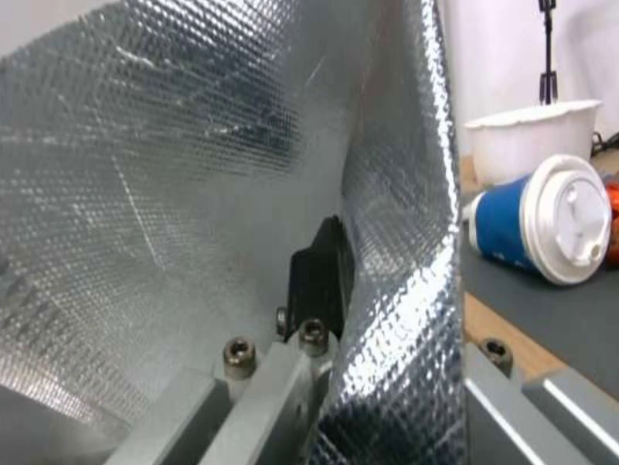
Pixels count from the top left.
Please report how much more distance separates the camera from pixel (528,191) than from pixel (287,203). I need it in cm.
18 centimetres
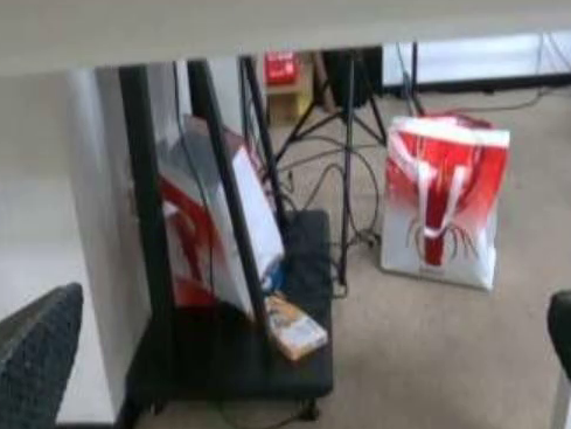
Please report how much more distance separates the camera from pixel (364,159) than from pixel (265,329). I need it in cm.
103 centimetres
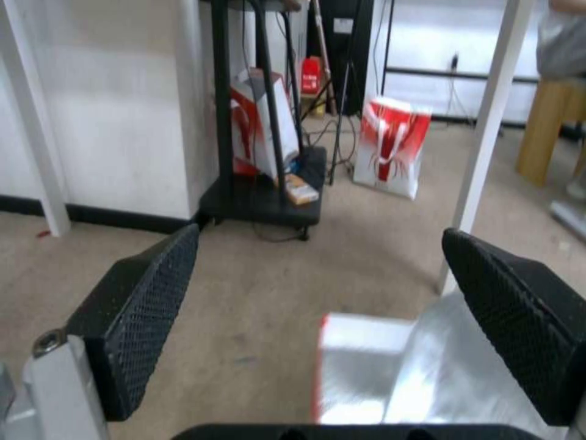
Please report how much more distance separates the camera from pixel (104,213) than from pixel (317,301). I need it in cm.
21 centimetres
